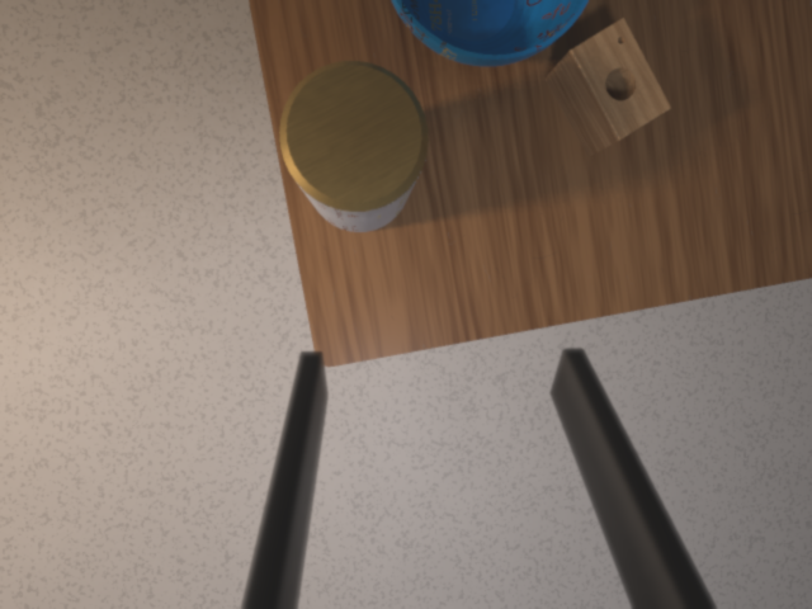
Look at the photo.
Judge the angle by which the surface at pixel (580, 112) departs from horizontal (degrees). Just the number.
90
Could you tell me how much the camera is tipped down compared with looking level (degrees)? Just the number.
84
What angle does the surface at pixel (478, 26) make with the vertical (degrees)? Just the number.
90
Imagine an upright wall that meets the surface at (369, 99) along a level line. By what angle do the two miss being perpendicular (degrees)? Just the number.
0
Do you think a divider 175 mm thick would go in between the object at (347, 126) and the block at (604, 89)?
no
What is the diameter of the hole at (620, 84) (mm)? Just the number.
21
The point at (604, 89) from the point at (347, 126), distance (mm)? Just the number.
187
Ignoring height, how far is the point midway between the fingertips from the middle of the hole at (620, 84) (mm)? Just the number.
212
